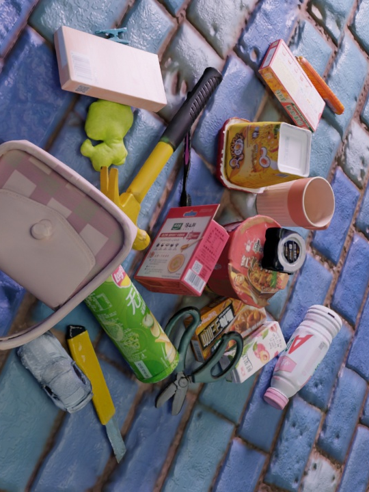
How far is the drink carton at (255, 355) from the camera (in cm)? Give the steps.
Edges: (225, 376), (281, 330)
True span ≈ 12.1 cm
Apparent span = √((281 − 225)² + (376 − 330)²) = 72 px
Focal length ≈ 630 px
Depth = focal length × true span ÷ apparent span = 630 × 12.1 ÷ 72 = 105.9 cm
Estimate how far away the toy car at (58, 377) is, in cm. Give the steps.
Edges: (31, 340), (83, 408)
True span ≈ 10.9 cm
Apparent span = √((83 − 31)² + (408 − 340)²) = 86 px
Depth = focal length × true span ÷ apparent span = 630 × 10.9 ÷ 86 = 79.8 cm
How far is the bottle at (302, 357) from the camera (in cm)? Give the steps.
Edges: (330, 309), (272, 406)
True span ≈ 20.1 cm
Apparent span = √((330 − 272)² + (406 − 309)²) = 113 px
Depth = focal length × true span ÷ apparent span = 630 × 20.1 ÷ 113 = 112.1 cm
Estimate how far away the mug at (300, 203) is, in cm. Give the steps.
Edges: (256, 203), (335, 203)
True span ≈ 13.4 cm
Apparent span = 335 − 256 = 79 px
Depth = focal length × true span ÷ apparent span = 630 × 13.4 ÷ 79 = 106.9 cm
